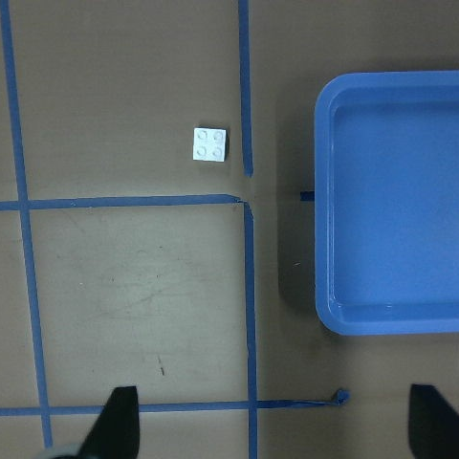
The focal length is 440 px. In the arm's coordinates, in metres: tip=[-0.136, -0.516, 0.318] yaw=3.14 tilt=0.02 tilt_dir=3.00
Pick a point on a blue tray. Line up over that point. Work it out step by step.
Blue tray: pixel (431, 157)
Going straight down, the gripper lands at: (250, 249)
Gap right in the image ~ 0.194 m
Gap up in the image ~ 0.095 m
Image right, in the arm's axes = (cos(yaw), sin(yaw)) = (cos(3.14), sin(3.14)) = (-1.000, 0.002)
Image up, in the arm's axes = (-sin(yaw), cos(yaw)) = (-0.002, -1.000)
Move = gap right * image right + gap up * image up = 0.194 * (-1.000, 0.002) + 0.095 * (-0.002, -1.000) = (-0.194, -0.095) m
Goal = tip + move = (-0.136, -0.516) + (-0.194, -0.095) = (-0.330, -0.611) m
Distance to move = sqrt((-0.194)**2 + (-0.095)**2) = 0.216 m
Lined up to begin with (within 0.02 m)? 0.216 >= 0.02, so no
